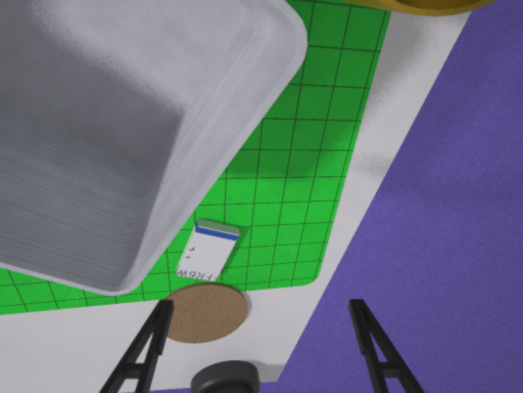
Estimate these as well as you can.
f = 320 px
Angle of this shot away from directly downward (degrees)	36 deg
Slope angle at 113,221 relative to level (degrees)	90 deg
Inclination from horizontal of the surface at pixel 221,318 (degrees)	0 deg
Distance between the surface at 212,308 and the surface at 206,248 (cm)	9 centimetres
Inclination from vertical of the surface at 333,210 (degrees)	84 deg
